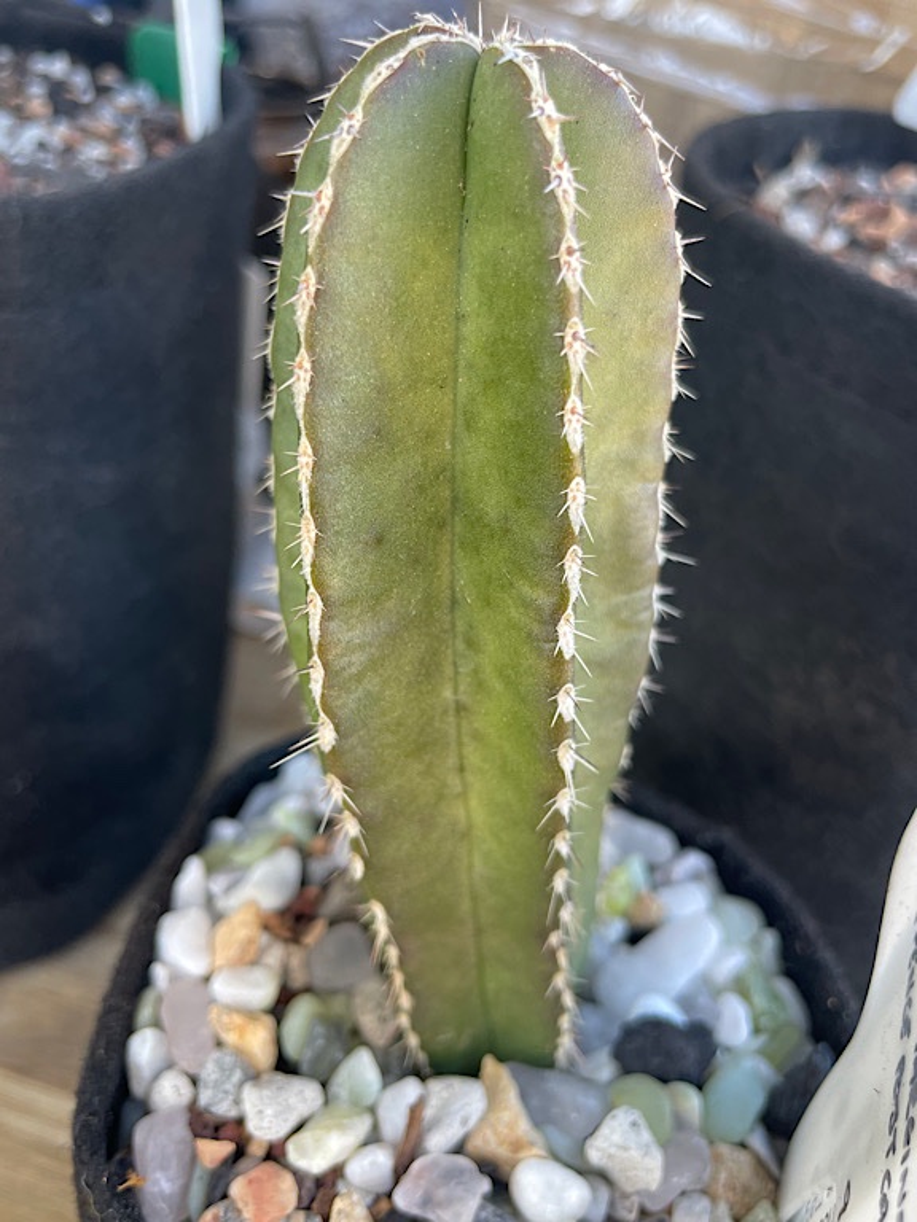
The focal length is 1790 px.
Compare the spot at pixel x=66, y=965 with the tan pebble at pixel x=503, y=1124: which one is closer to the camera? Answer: the tan pebble at pixel x=503, y=1124
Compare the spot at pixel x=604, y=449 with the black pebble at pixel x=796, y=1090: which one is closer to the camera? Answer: the spot at pixel x=604, y=449
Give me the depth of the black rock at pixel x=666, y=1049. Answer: around 0.260 m
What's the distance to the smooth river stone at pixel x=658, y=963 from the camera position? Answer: around 0.278 m
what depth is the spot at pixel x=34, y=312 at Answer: around 0.273 m
